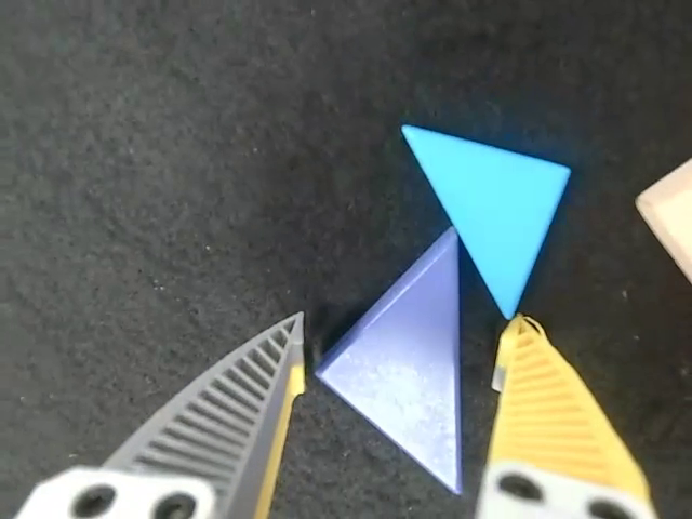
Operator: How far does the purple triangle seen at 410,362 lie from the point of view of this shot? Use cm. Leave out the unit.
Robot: 10.9
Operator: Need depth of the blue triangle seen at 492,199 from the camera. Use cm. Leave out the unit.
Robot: 9.5
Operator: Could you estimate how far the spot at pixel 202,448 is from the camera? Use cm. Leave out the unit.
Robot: 8.2
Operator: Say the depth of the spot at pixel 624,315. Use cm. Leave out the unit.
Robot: 10.4
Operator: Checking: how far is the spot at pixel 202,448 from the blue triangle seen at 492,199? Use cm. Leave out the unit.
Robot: 6.9
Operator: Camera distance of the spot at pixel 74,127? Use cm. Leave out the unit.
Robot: 11.1
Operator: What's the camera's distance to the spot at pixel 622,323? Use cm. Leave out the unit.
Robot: 10.5
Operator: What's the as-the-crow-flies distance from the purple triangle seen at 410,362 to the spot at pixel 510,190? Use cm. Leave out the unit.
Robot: 4.3
